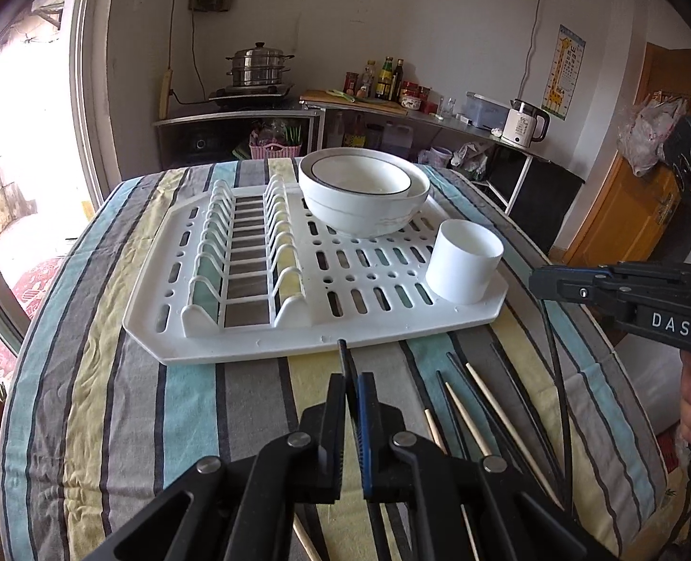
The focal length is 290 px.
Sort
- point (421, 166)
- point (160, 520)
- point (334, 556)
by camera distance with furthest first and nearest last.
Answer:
point (421, 166) > point (334, 556) > point (160, 520)

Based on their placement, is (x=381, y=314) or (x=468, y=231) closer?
(x=381, y=314)

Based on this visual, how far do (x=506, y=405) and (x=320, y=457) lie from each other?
0.689 feet

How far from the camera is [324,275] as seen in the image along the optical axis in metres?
0.291

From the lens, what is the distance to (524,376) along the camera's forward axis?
23.3cm

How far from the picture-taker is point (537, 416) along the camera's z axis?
0.201 metres

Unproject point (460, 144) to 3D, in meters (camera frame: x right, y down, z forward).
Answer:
(0.655, -0.799, 1.476)

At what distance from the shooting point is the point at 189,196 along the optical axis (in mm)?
403

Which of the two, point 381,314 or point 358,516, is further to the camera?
point 381,314

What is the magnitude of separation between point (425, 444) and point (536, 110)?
1510 millimetres

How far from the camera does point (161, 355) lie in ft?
0.615

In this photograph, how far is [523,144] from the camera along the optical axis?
108.6 centimetres

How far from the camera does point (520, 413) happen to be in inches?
8.04

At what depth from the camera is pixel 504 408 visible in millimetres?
207

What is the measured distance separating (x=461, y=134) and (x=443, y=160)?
0.218 m

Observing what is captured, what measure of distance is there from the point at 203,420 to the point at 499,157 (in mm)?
1840

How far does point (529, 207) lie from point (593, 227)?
55.1 centimetres

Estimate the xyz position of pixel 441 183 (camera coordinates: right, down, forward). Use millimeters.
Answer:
(189, -196, 542)

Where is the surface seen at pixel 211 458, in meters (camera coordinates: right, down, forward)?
(-0.038, 0.048, 0.064)

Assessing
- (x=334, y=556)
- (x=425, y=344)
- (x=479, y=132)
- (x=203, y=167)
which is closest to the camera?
(x=334, y=556)

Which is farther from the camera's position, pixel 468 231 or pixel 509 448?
pixel 468 231

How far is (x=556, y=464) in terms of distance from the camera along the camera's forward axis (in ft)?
0.538

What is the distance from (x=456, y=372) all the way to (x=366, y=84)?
1524mm
